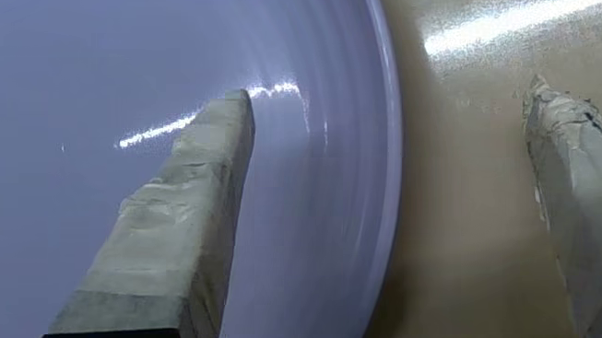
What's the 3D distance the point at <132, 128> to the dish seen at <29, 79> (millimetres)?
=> Around 36 mm.
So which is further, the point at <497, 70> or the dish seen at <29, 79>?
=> The dish seen at <29, 79>.
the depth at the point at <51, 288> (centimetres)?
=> Around 17.5 cm.
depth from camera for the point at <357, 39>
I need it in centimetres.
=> Around 14.0 cm.
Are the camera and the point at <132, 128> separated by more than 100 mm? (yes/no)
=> Yes.
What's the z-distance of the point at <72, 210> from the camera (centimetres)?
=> Around 17.5 cm.
